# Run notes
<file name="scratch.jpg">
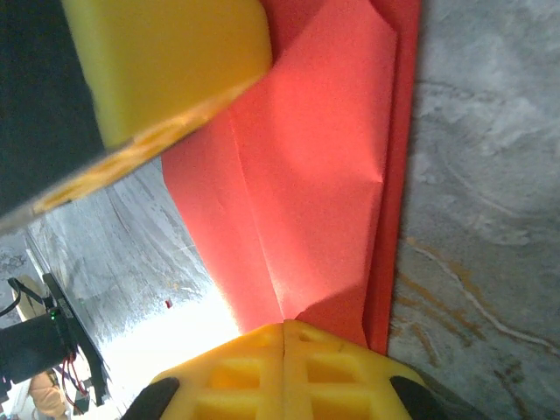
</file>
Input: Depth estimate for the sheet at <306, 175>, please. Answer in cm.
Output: 7.4
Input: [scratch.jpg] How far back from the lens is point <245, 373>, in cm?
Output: 7.2
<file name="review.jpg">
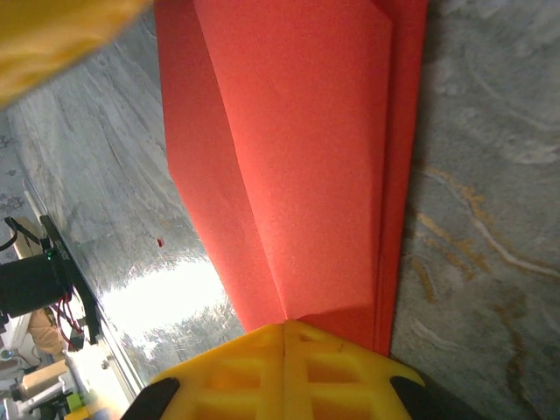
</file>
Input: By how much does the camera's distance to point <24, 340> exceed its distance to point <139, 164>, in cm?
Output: 66.1
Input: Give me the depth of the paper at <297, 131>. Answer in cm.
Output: 7.2
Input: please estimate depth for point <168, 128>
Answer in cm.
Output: 11.8
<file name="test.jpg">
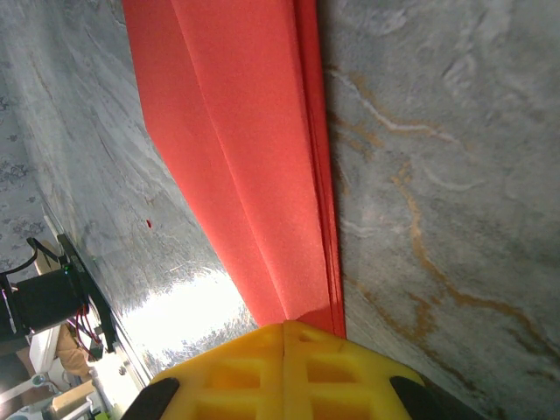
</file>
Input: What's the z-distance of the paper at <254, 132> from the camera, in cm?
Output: 8.0
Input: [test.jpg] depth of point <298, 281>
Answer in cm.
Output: 8.3
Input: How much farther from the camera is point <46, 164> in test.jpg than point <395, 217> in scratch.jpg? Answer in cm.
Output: 35.5
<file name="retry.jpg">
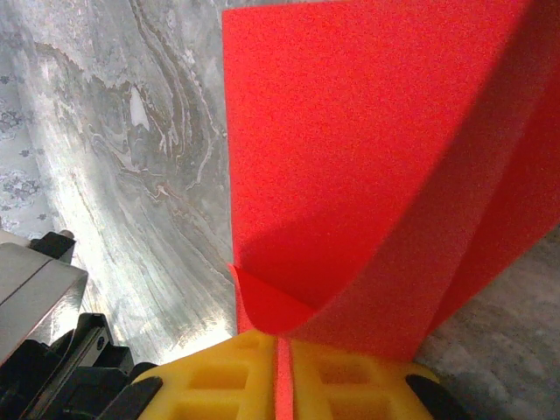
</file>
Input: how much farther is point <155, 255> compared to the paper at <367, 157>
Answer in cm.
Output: 12.1
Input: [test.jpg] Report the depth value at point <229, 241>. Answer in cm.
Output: 10.6
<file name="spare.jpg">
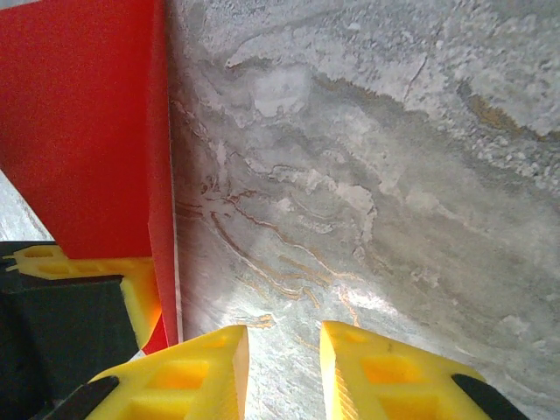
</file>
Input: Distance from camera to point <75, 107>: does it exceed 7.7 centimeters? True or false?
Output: true
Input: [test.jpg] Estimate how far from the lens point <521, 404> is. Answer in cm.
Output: 5.2
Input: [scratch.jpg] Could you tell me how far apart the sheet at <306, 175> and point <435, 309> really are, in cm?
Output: 3.6
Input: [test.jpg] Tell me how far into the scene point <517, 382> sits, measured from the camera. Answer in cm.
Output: 5.1
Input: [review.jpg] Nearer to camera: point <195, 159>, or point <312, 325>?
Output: point <312, 325>
